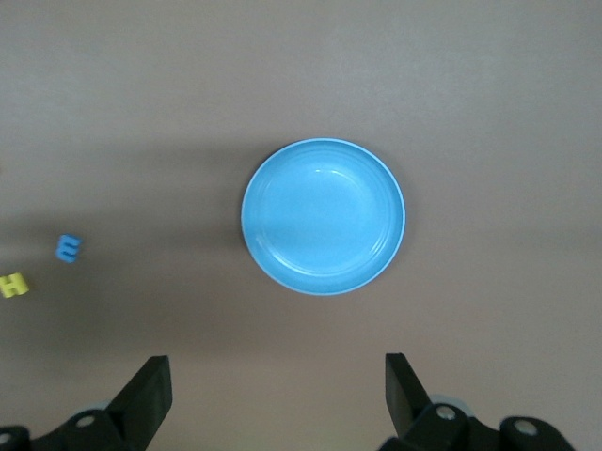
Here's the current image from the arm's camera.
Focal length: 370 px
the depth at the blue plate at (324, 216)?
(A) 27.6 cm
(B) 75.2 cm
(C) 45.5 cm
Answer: (C)
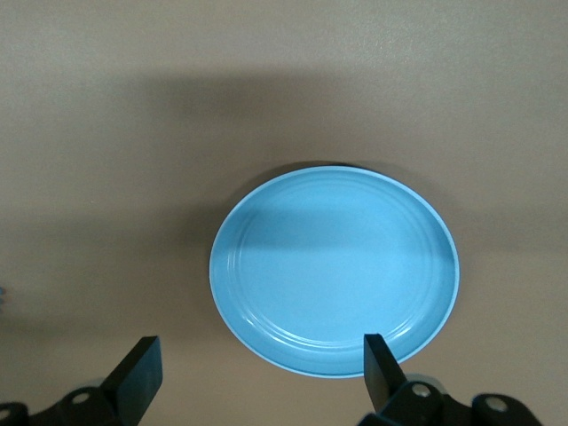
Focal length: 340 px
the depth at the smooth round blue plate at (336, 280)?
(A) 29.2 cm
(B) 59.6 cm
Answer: (A)
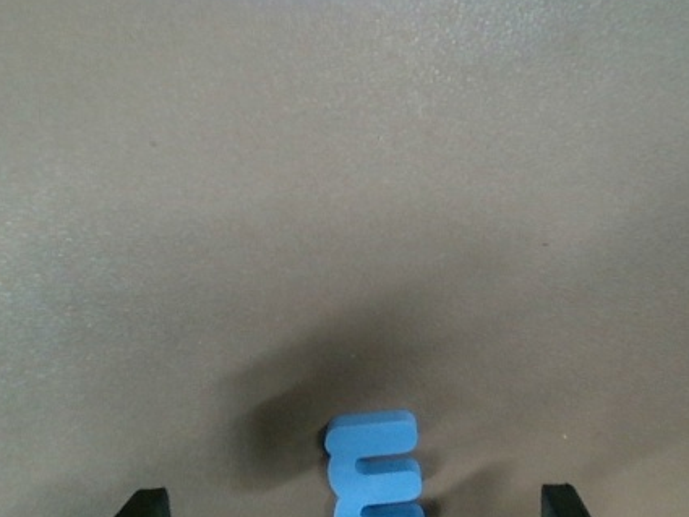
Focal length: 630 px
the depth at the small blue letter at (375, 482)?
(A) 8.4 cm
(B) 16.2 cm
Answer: (B)
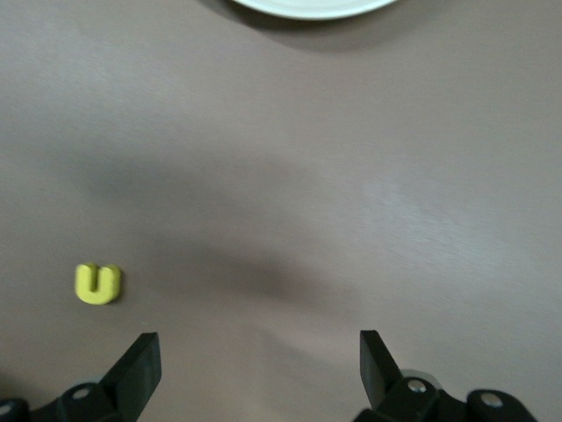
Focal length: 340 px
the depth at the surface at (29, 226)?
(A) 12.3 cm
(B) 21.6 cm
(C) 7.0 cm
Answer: (B)
